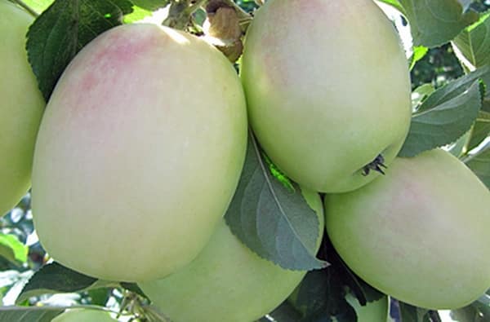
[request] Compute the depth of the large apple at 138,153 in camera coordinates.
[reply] Close to 14.8 in.
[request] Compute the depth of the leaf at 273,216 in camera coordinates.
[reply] Close to 17.5 in.
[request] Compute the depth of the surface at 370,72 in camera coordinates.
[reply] Close to 16.2 in.
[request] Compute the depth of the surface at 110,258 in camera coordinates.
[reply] Close to 15.1 in.
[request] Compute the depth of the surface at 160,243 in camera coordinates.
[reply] Close to 15.1 in.
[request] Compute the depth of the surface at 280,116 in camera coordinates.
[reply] Close to 16.1 in.
